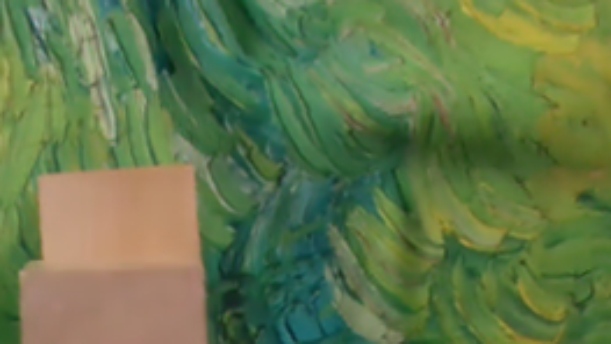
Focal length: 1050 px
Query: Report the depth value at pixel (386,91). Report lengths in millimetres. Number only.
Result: 436
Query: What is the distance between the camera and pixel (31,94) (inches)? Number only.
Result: 17
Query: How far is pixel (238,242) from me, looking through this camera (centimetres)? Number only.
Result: 44
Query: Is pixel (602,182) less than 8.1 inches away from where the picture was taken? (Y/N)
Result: N
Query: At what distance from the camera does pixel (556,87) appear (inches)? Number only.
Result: 18
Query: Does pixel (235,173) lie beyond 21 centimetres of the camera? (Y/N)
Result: Y
